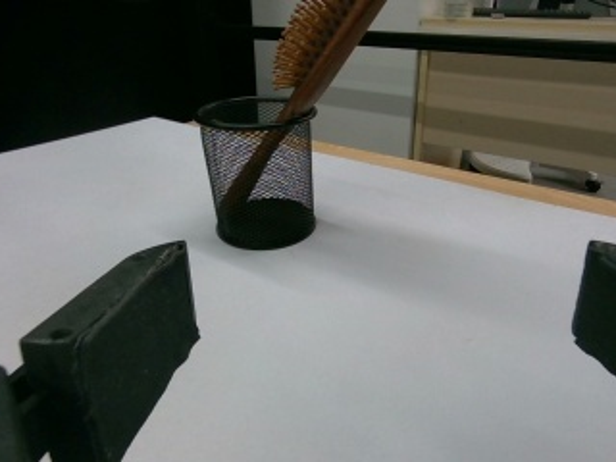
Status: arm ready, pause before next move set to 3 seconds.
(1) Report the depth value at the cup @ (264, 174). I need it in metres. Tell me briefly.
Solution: Depth: 0.299 m.
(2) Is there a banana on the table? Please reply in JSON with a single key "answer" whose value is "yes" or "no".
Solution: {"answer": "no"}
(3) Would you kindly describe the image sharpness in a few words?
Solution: Slightly soft and grainy
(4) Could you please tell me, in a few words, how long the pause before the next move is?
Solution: 3 seconds
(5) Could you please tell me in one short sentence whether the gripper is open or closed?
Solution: The gripper is open.
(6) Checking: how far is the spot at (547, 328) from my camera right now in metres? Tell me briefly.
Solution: I'd estimate 0.234 m.
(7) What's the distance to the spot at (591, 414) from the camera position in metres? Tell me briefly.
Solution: 0.182 m from the camera.
